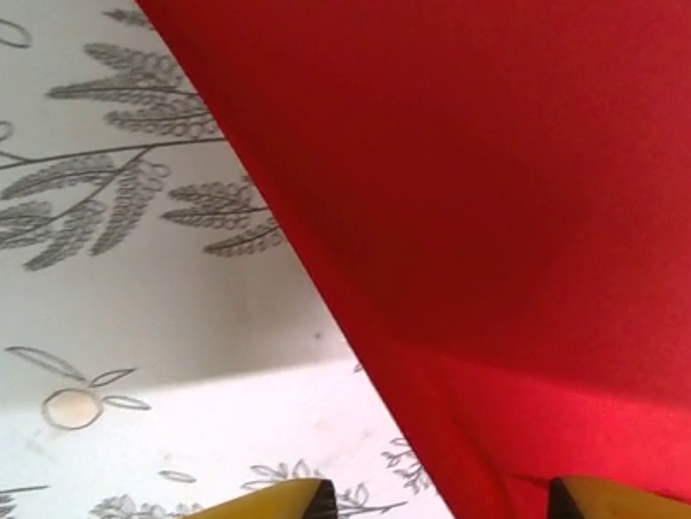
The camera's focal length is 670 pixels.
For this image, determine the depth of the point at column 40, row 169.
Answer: About 10.0 centimetres.
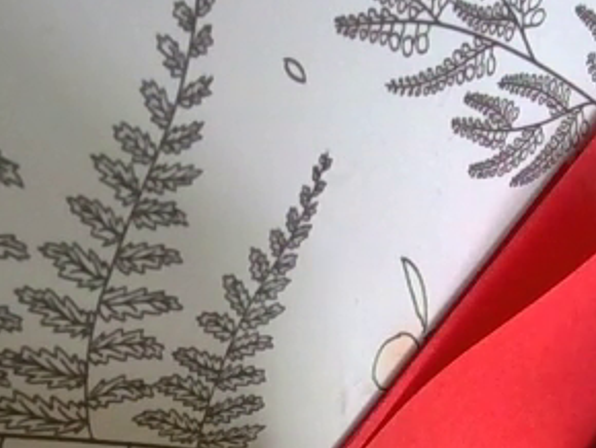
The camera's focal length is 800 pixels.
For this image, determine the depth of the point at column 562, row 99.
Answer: About 10.9 centimetres.
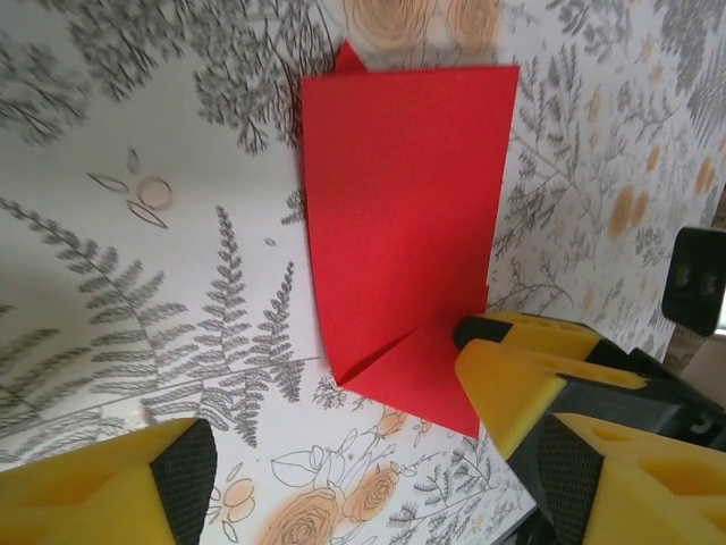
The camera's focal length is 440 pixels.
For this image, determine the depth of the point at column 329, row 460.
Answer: About 17.1 centimetres.
